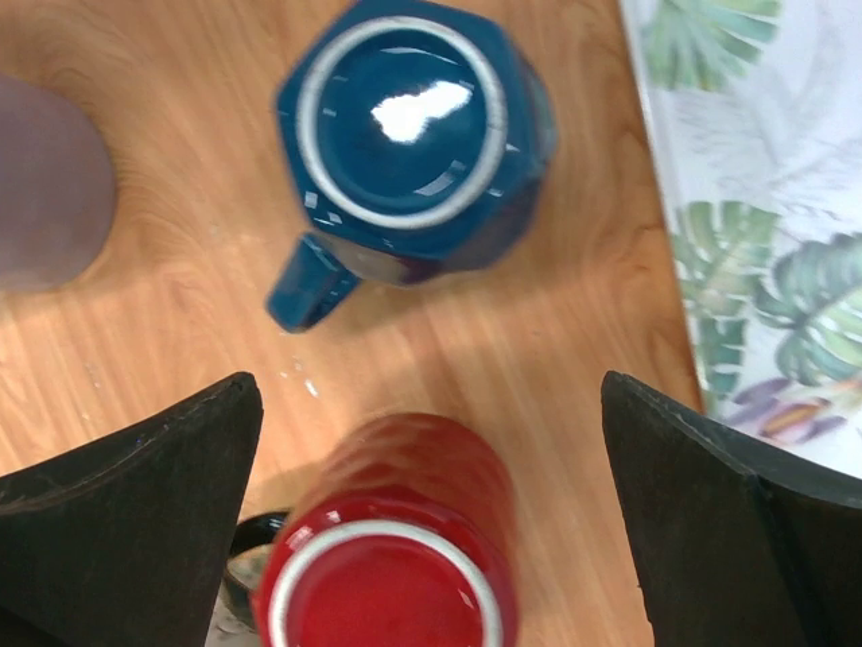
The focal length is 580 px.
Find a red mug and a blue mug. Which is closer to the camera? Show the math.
Red mug: pixel (388, 576), depth ≈ 17.0 cm
Blue mug: pixel (419, 131), depth ≈ 13.1 cm
Compare the depths: 13.1 < 17.0
Closer to the camera: blue mug
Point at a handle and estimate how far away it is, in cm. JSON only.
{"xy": [317, 283], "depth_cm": 18.1}
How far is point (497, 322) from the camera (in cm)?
24.5
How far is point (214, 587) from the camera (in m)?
0.119
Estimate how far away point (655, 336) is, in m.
0.240
